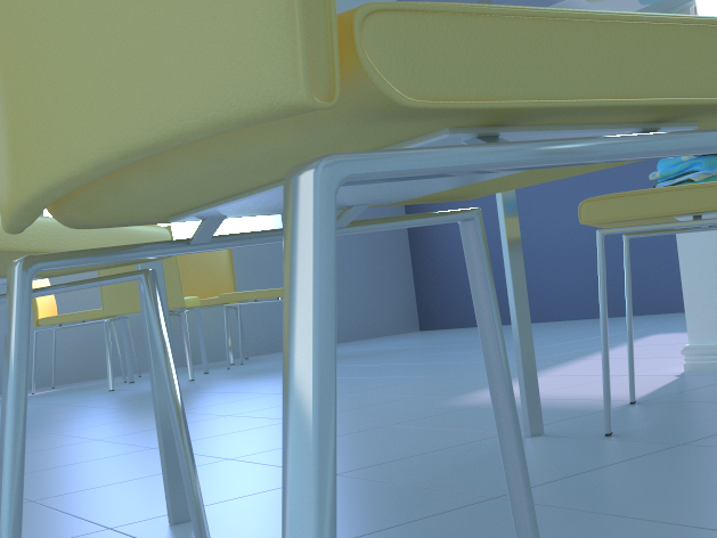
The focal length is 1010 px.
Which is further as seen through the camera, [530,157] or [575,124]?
[575,124]

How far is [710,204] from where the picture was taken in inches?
59.4

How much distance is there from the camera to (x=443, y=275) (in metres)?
6.81

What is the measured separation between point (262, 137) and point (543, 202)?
5.62 m

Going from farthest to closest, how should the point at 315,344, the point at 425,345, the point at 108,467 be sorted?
the point at 425,345, the point at 108,467, the point at 315,344

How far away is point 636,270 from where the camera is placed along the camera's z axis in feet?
17.5

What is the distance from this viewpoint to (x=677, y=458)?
1.32 m

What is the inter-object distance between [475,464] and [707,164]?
0.60m

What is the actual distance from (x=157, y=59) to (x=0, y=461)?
0.33m

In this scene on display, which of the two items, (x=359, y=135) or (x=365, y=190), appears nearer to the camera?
(x=359, y=135)

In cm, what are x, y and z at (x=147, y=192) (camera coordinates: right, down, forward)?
(-11, -4, 53)

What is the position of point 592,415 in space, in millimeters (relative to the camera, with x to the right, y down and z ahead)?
(431, 270, 1832)

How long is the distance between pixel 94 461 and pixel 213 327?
13.7 feet

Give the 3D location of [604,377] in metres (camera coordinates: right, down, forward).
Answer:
(0.39, 0.17, 1.57)

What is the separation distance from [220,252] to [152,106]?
224 inches

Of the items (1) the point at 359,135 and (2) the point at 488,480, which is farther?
(2) the point at 488,480

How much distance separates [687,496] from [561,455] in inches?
14.6

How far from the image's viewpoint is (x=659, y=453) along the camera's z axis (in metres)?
1.38

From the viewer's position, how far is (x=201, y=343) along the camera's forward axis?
499 cm

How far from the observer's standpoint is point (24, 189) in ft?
1.78

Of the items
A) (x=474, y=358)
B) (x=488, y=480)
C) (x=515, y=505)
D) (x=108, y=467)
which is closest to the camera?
(x=515, y=505)

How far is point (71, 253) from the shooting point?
2.11 ft

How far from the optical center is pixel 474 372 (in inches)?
122
